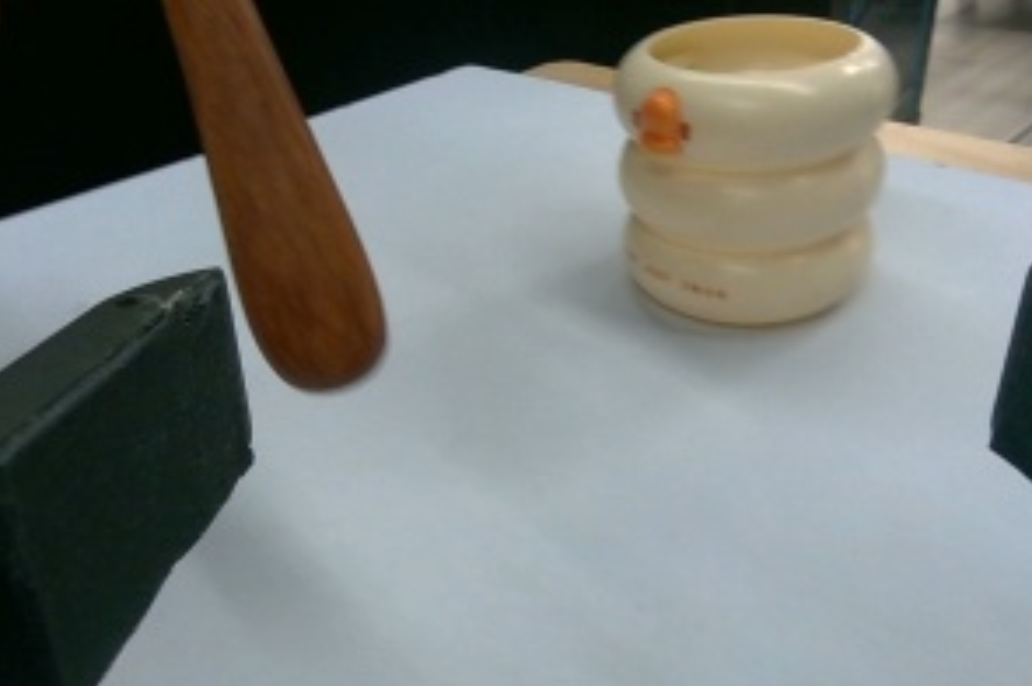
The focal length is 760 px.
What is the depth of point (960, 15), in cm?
334.1
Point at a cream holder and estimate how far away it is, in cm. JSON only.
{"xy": [753, 96], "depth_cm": 24.8}
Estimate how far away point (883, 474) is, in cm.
23.4
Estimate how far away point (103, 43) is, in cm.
71.2
